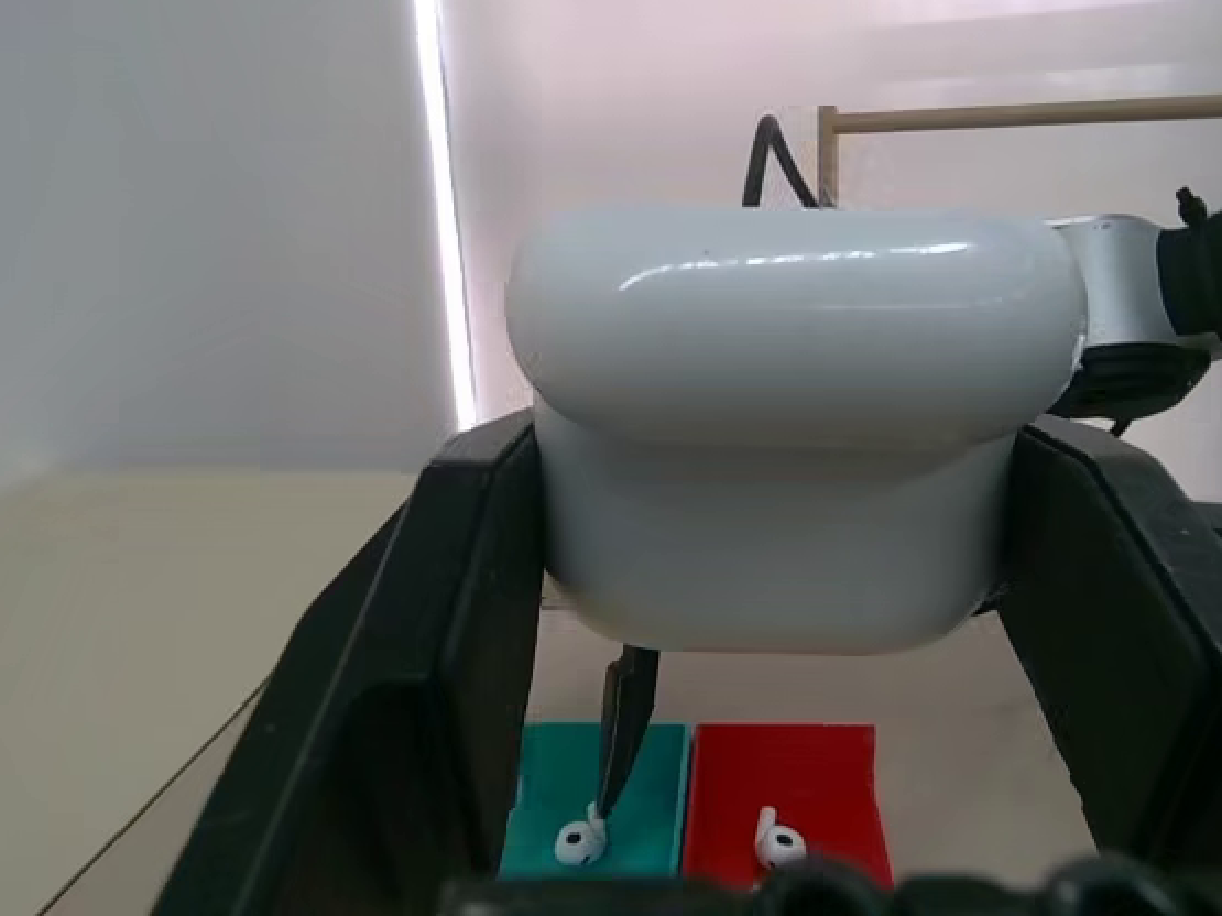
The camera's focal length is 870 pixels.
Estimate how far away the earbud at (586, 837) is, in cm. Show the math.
Physical span ≈ 2.0 cm
Edge pixels: (560, 861), (604, 822)
Apparent span = sqrt((604 - 560)^2 + (861 - 822)^2) = 59 px
Depth = focal length * physical span / apparent span = 870 * 2.0 / 59 = 29.5 cm
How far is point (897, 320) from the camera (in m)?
0.074
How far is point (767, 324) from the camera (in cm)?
7.4
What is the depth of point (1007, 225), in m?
0.078
